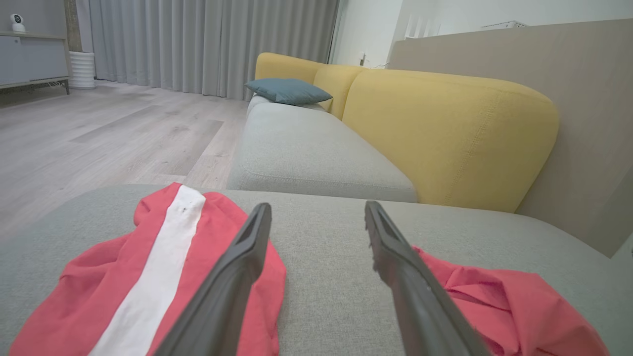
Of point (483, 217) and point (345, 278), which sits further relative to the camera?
point (483, 217)

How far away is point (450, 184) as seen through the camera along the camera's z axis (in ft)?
2.294

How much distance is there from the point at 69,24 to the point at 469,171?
3.654 meters

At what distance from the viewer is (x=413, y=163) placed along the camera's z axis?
33.12 inches

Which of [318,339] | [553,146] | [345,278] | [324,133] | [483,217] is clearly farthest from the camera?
[324,133]

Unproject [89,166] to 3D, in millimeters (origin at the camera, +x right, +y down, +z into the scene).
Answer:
(-1091, -106, 1118)

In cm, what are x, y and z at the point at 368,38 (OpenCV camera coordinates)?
(46.3, -135.6, 215.2)

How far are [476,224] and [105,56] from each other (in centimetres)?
433.0

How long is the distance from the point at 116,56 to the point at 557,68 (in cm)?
426.3

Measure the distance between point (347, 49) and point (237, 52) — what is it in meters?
1.568

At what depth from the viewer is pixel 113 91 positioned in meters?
2.595

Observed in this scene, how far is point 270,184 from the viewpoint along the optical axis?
24.38 inches

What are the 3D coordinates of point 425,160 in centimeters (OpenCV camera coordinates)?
(35.4, -9.3, 78.3)

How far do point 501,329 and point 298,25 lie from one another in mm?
3847

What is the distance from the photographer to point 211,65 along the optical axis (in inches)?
127.92

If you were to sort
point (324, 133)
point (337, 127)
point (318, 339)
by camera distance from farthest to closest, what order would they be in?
1. point (337, 127)
2. point (324, 133)
3. point (318, 339)

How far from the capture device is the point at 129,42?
2.962 metres

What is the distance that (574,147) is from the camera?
65.0 centimetres

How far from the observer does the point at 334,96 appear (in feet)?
5.947

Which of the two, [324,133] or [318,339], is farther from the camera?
[324,133]

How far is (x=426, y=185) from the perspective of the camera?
0.774 meters

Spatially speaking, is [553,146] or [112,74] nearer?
[553,146]

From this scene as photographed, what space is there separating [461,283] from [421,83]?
83.8cm
